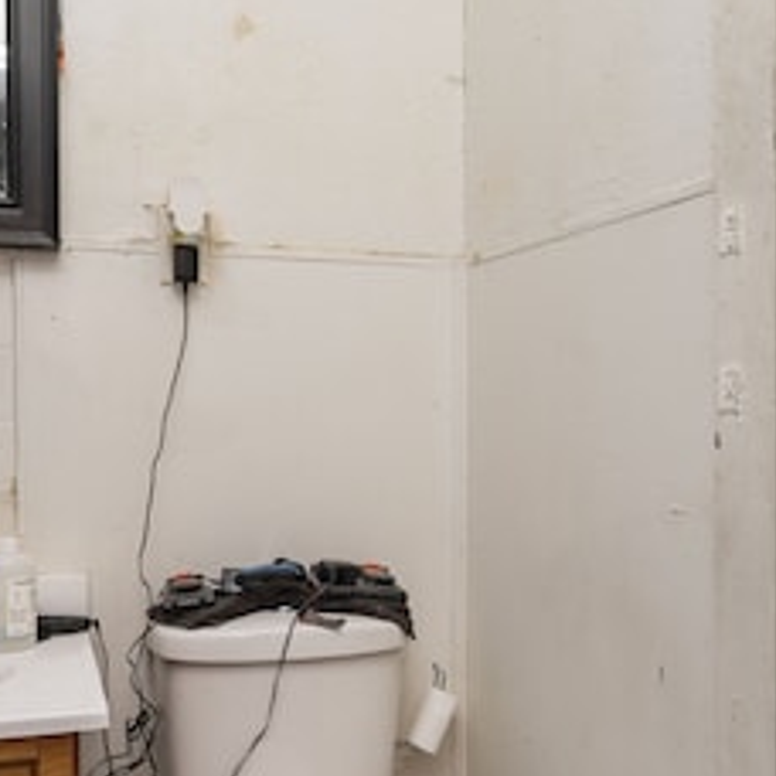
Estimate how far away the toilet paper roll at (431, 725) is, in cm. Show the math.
Opposite edges: (447, 689), (418, 752)
True span ≈ 11.4 cm
Span in pixels = √((447 - 418)² + (752 - 689)²) = 69 px
Focal length ≈ 990 px
Depth = focal length × true span / span in pixels = 990 × 11.4 / 69 = 163.6 cm
